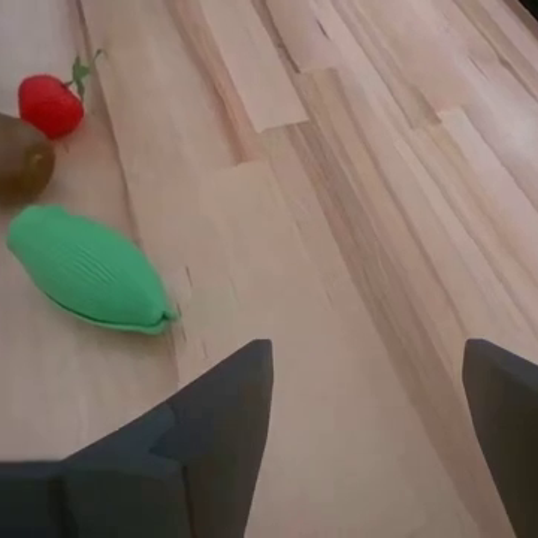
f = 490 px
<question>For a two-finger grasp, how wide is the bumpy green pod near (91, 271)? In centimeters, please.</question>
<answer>5</answer>
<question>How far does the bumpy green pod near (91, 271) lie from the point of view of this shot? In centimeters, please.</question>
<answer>24</answer>
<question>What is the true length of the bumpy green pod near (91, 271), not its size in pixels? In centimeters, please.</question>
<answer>9</answer>
